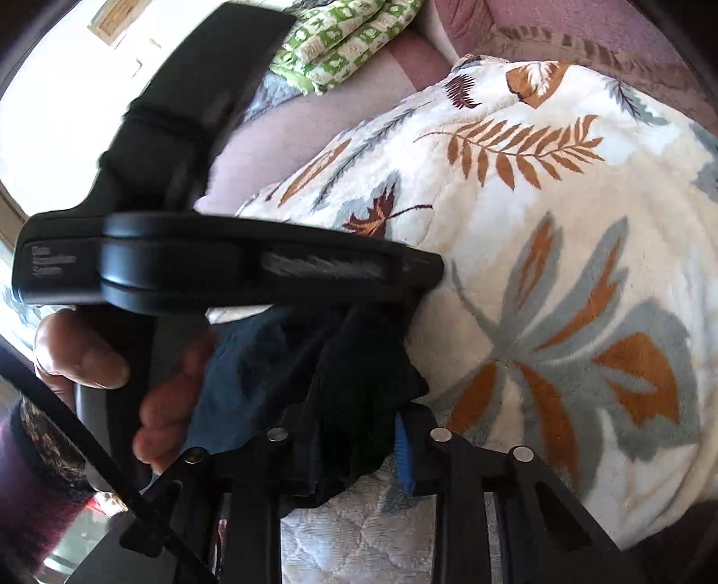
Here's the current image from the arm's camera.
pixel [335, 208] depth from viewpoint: 27.8 centimetres
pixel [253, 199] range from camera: 55.6 centimetres
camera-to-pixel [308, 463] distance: 7.2 centimetres
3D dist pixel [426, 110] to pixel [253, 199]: 41.6 centimetres
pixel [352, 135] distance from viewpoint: 42.3 centimetres
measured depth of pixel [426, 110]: 29.9 centimetres
